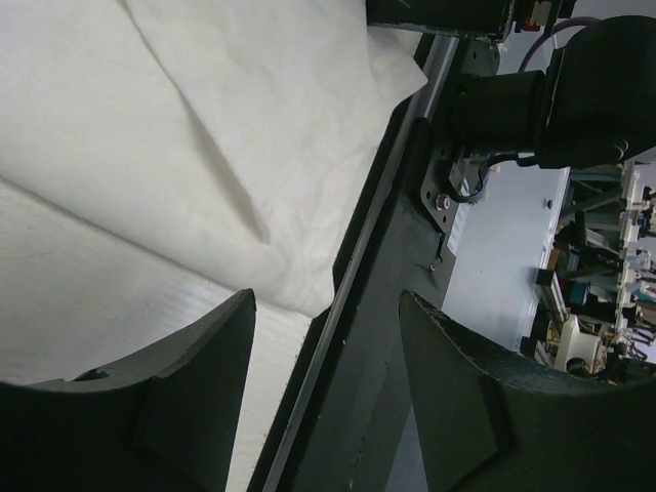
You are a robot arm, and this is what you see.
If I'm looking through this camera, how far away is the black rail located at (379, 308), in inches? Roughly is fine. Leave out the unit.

11

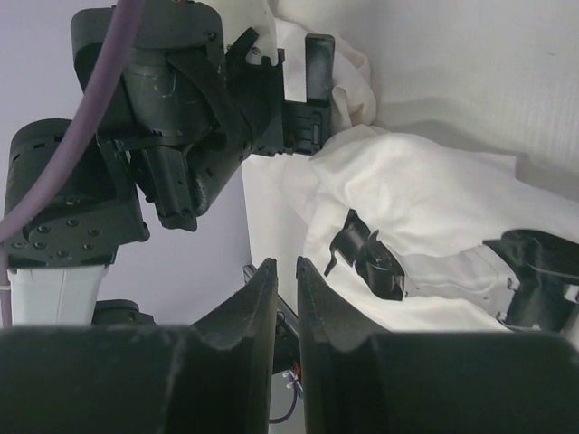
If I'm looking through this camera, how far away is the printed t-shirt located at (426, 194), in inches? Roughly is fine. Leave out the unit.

9

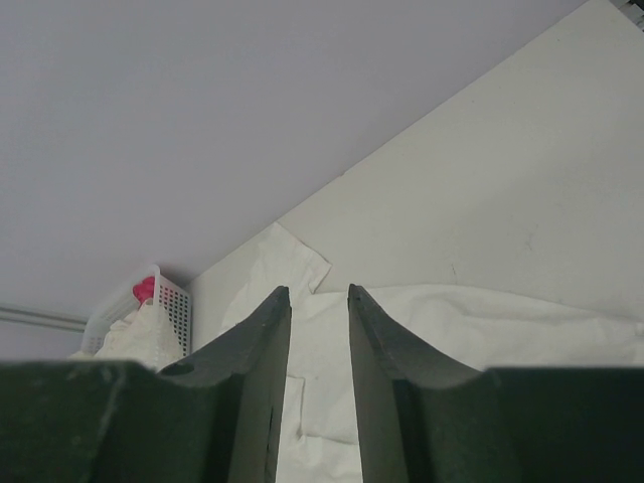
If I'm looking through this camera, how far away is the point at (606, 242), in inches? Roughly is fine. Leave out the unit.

15

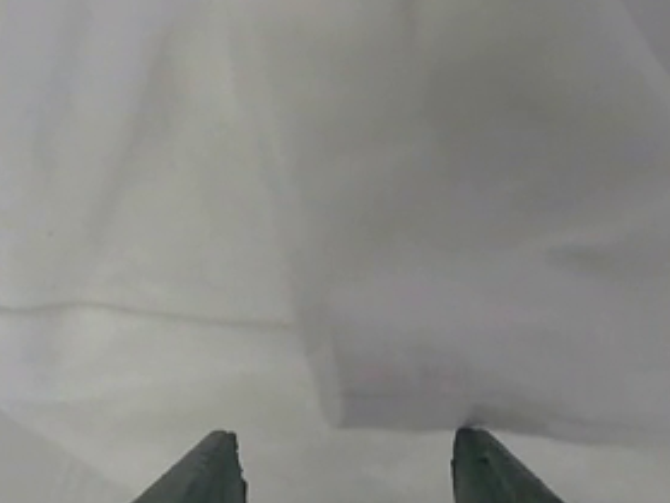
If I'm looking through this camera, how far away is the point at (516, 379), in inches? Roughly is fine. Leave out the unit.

7

